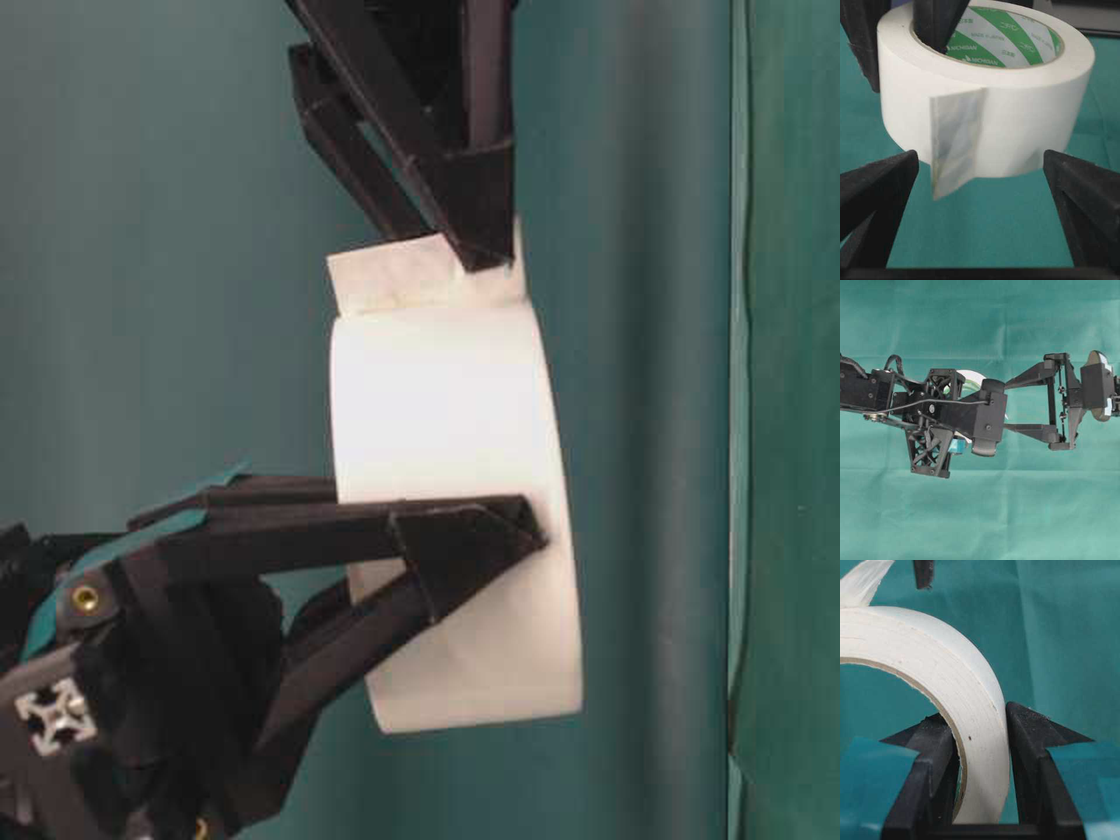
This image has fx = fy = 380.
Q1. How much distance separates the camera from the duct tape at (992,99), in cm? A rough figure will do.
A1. 14

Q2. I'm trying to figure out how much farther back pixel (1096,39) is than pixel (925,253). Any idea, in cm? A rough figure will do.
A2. 30

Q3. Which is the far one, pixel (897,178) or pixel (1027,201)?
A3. pixel (1027,201)

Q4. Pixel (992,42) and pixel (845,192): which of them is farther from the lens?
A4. pixel (992,42)

